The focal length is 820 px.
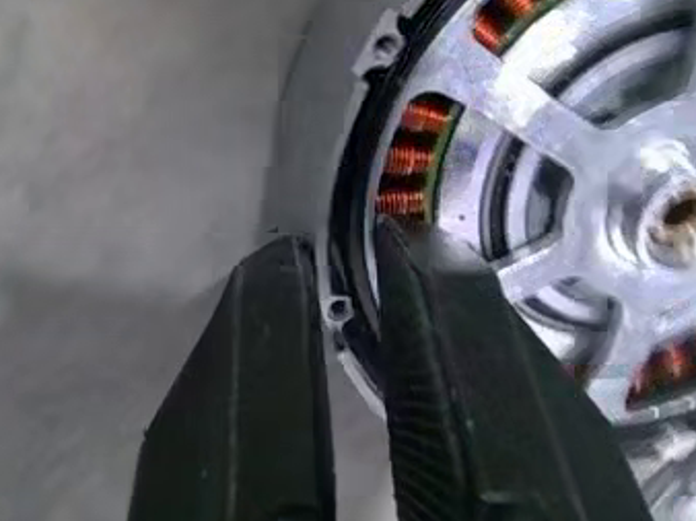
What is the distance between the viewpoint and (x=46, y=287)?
0.319ft

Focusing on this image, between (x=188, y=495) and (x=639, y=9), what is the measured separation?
3.16 inches

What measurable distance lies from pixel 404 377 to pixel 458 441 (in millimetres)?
14

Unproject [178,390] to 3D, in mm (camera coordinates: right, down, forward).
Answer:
(-15, 12, 73)

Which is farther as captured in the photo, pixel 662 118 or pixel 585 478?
pixel 662 118

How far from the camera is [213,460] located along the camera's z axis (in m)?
0.07

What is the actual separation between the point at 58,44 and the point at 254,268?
35 millimetres

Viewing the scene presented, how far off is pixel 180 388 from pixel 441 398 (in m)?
0.02

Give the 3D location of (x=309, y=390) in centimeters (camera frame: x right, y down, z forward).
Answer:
(-0.3, 1.1, 7.2)

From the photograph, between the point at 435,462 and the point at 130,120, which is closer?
the point at 435,462

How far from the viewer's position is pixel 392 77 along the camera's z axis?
0.10 metres

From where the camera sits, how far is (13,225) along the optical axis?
9.2cm

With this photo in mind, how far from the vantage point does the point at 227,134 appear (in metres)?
0.11

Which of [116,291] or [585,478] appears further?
[116,291]

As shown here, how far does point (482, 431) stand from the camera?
0.07 m

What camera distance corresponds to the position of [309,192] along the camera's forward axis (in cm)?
9.9

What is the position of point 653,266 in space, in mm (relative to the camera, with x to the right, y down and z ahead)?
(42, 1, 117)

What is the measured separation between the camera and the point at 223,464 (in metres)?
0.07

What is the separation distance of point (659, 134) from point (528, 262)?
24 millimetres

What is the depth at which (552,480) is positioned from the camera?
6.4 cm
